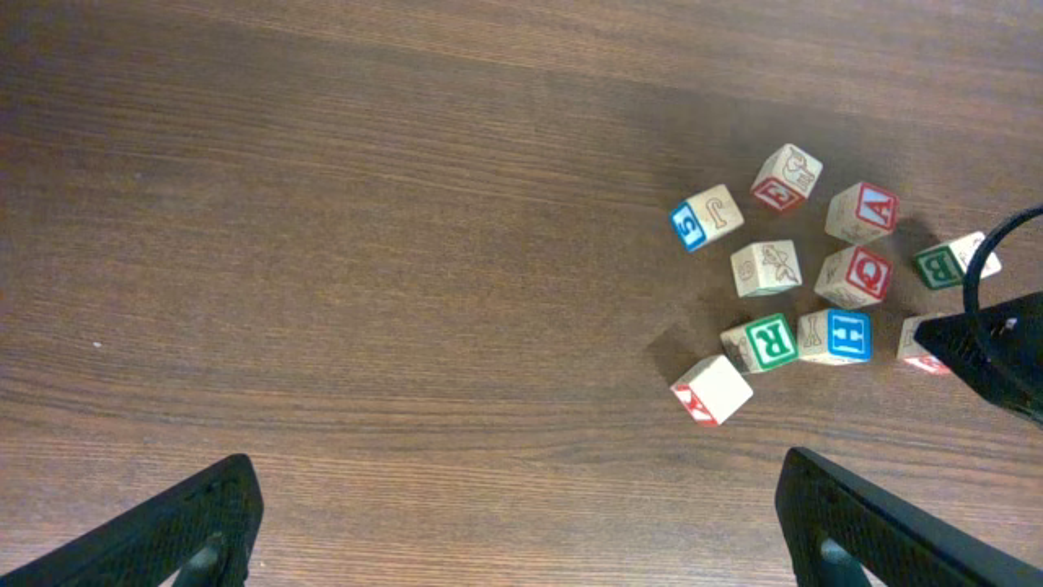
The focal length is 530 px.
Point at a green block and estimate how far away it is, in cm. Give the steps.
Pixel: (770, 335)
Endpoints: (764, 318), (780, 364)
Size in the image = √((780 - 764)² + (364 - 318)²) = 49 px
Actual size ≈ 3.0 cm
Depth = focal length × actual size / size in the image = 530 × 3.0 / 49 = 32.4 cm
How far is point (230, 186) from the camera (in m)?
0.338
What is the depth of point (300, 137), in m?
0.352
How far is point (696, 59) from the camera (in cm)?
41.0
